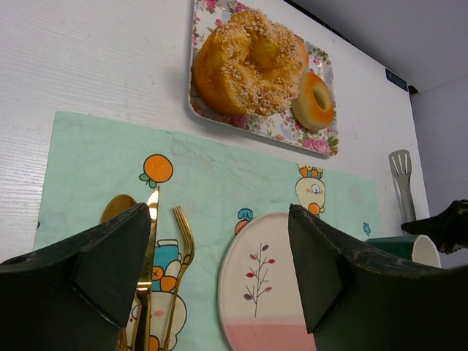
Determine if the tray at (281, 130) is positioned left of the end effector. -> nope
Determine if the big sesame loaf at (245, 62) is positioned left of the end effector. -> nope
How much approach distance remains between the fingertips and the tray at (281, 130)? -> 26.9 centimeters
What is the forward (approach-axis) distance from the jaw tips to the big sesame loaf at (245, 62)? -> 24.8 centimeters
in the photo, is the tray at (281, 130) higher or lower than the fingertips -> higher
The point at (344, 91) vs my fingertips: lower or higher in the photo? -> higher
